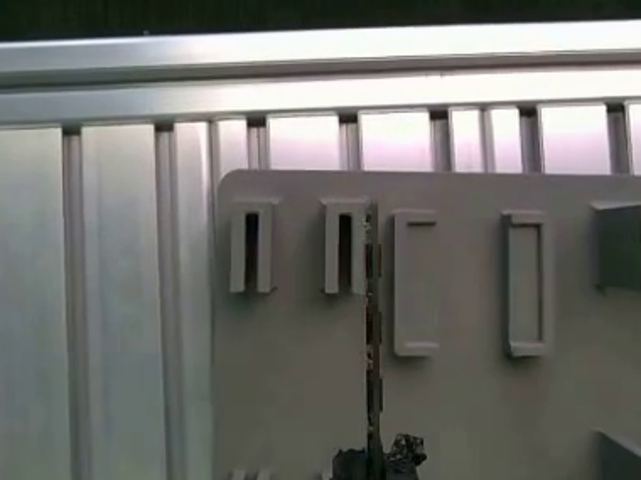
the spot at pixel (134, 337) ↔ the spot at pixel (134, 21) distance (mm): 940
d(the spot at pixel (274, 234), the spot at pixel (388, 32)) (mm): 102
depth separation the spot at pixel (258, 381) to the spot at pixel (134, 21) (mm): 818
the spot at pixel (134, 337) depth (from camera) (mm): 285
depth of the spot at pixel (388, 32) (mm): 288
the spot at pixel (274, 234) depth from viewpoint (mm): 278
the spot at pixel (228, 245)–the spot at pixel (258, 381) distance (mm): 58
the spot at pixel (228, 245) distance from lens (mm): 281
